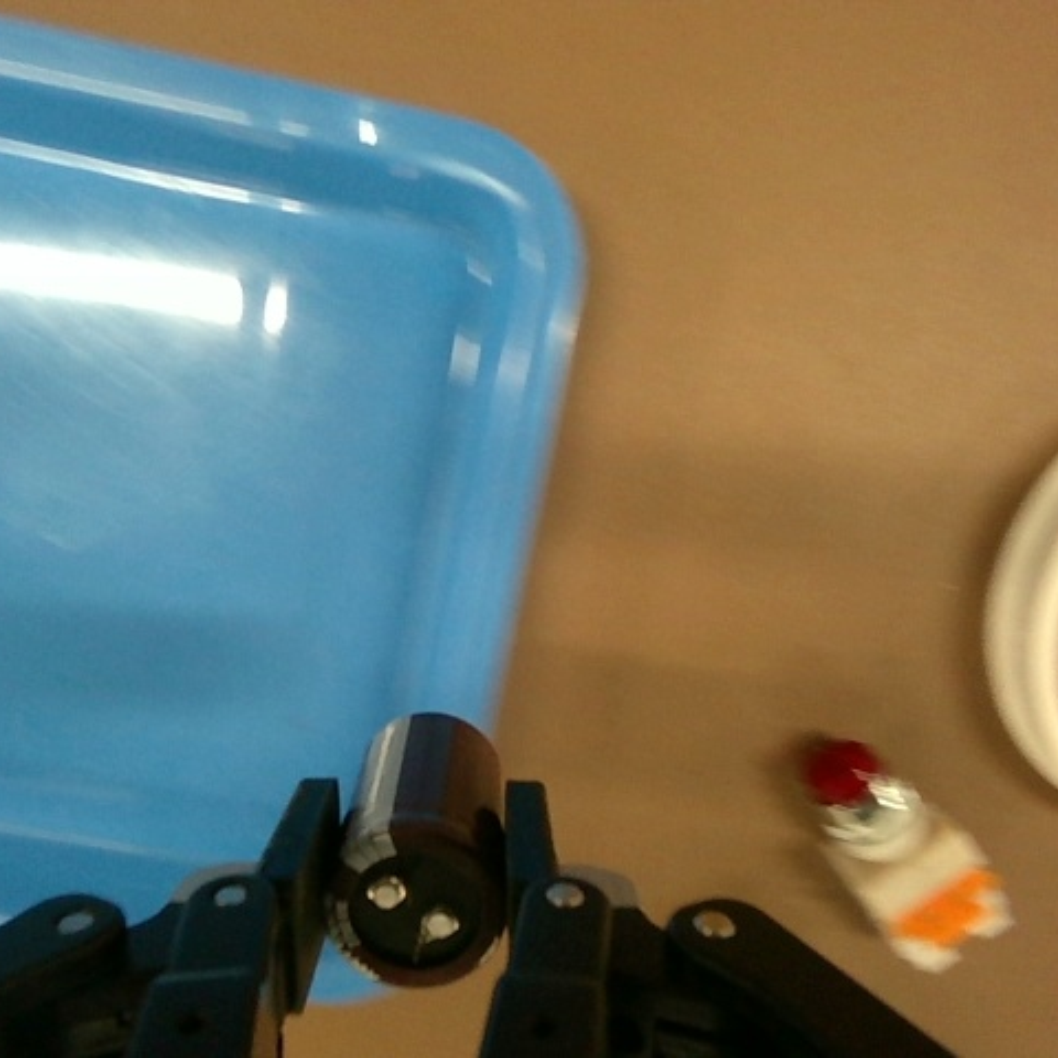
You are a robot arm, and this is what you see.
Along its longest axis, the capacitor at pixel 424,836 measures 4.8 centimeters.
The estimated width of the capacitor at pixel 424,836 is 2.6 centimeters.
